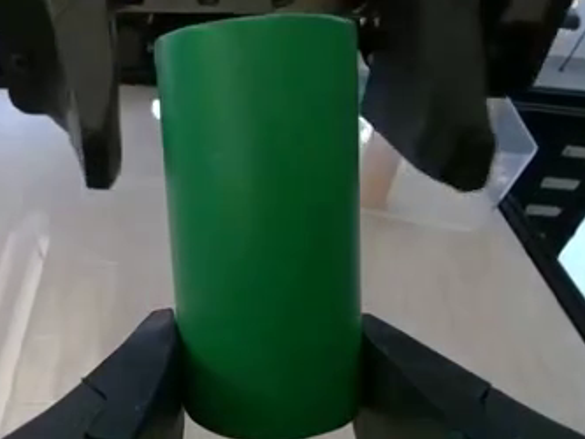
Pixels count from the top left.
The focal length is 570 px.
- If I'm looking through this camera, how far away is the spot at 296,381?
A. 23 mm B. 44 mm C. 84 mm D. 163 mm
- C
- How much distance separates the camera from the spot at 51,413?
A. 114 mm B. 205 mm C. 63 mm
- C
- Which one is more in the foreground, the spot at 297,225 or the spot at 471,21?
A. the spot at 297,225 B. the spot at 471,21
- A
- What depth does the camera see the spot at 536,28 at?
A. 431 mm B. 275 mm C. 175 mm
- C
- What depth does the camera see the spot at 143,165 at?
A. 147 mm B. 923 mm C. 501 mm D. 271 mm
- C
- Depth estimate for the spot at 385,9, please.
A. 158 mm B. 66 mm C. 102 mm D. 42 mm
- A
